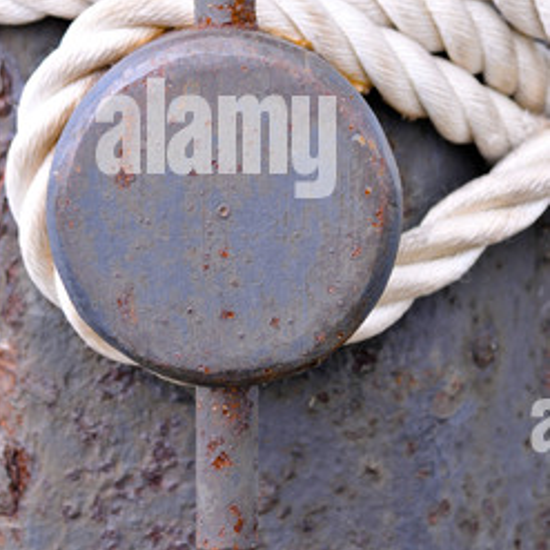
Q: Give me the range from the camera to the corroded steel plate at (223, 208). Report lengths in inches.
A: 33.1
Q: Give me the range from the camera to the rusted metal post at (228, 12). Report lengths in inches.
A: 33.4
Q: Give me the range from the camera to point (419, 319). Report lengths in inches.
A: 39.6
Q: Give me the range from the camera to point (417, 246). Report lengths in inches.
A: 38.2
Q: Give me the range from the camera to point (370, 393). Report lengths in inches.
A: 39.3
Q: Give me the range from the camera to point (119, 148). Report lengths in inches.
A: 33.2
